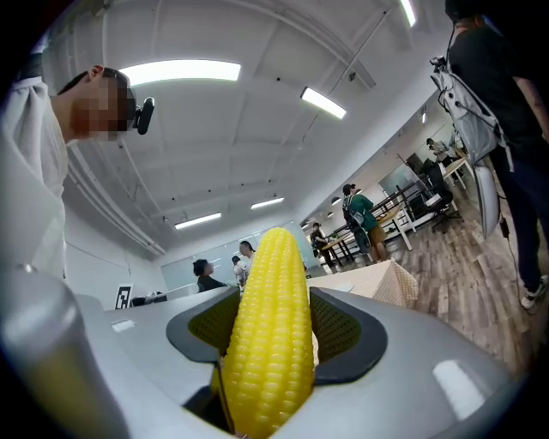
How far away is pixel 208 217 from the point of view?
3.204 metres

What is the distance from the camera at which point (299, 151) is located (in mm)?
3872

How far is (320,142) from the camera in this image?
377.5cm

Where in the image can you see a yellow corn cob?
(270, 334)

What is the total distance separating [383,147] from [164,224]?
6560 mm

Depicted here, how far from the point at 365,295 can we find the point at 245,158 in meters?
3.678

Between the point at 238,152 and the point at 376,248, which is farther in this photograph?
the point at 238,152

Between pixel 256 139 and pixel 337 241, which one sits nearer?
pixel 256 139

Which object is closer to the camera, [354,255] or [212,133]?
[212,133]

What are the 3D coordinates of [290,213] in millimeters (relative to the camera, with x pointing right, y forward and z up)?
(765, 5985, 412)

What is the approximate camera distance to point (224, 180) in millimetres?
3575

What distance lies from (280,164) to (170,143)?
10.488 ft

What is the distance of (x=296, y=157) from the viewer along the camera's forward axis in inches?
160.43

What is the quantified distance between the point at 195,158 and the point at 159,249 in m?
2.592

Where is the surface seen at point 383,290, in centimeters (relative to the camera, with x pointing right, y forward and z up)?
(55.2, 49.0, -34.4)

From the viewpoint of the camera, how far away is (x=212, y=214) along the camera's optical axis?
3.236 meters

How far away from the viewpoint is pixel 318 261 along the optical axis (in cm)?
540.6

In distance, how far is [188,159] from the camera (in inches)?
94.72
